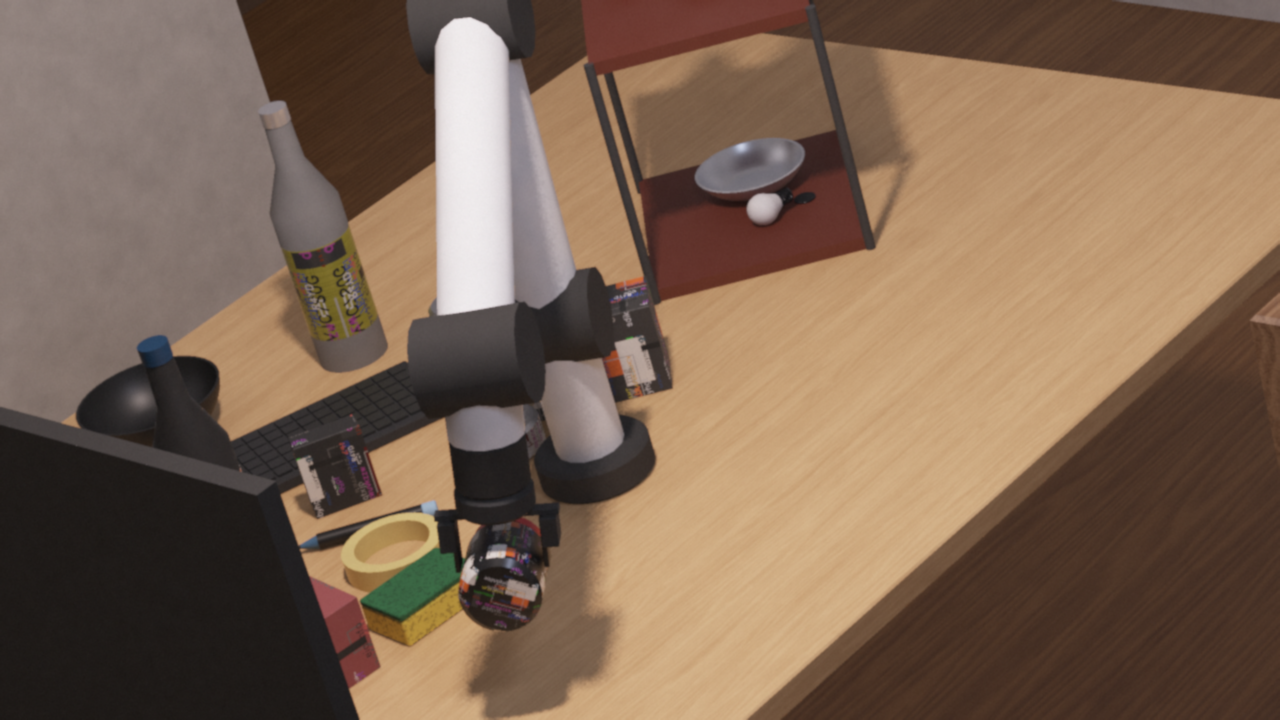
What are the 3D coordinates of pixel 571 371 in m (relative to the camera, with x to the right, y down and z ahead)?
(-0.065, 0.011, 3.478)

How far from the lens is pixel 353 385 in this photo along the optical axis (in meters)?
3.835

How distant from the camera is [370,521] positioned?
11.713 ft

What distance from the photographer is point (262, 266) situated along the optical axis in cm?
547.1

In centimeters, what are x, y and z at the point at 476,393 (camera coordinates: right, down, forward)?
(-13.9, 2.8, 309.4)

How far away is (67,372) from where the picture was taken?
523.2 cm

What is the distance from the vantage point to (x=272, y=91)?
23.175ft

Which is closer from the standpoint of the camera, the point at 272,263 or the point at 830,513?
the point at 830,513

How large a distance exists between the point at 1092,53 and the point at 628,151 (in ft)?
7.771

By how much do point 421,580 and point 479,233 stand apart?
0.402m

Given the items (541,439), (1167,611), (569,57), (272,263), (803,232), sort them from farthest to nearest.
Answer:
(569,57)
(272,263)
(1167,611)
(803,232)
(541,439)

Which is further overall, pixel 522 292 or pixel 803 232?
pixel 803 232

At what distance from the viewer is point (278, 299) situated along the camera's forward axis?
13.434ft

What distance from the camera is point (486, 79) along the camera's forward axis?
328.3cm

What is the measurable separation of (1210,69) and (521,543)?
3.174 meters

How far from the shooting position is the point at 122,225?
17.268 feet

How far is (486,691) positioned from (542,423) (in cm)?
47.2
